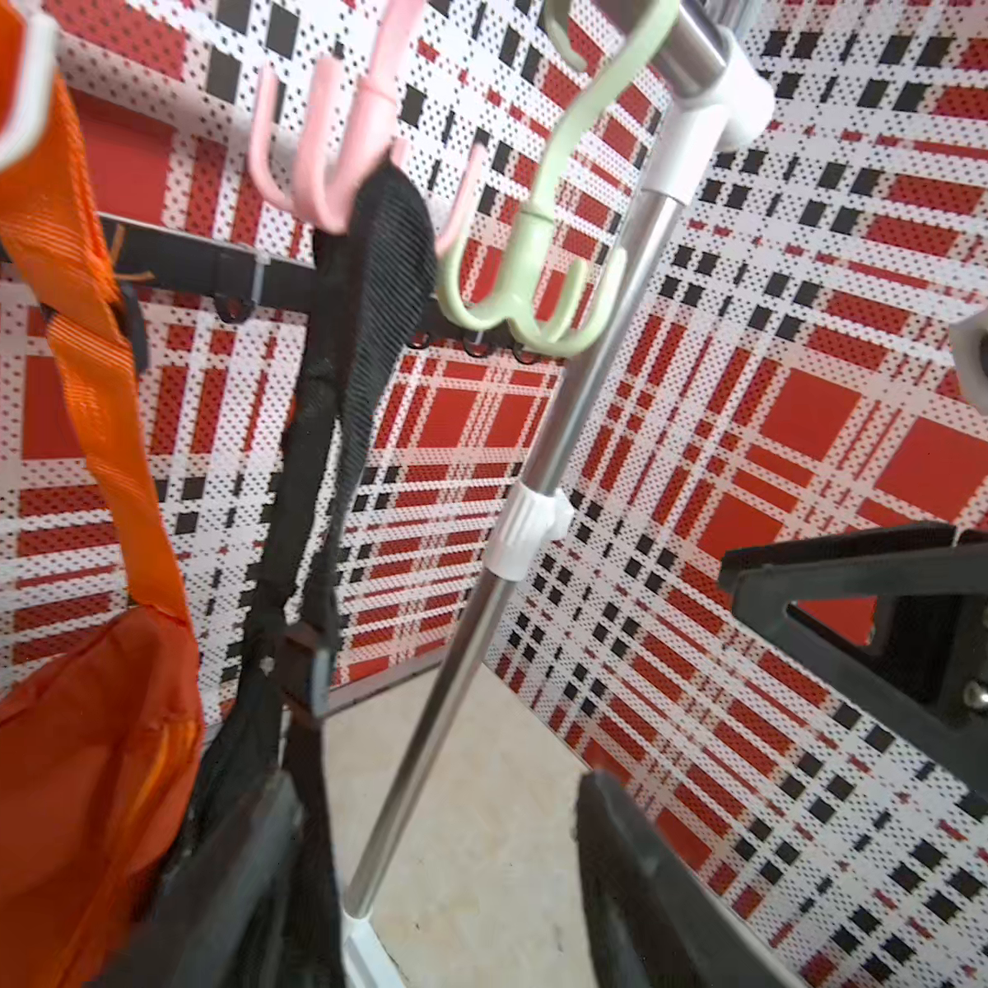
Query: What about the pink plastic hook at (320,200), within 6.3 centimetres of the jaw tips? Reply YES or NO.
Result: NO
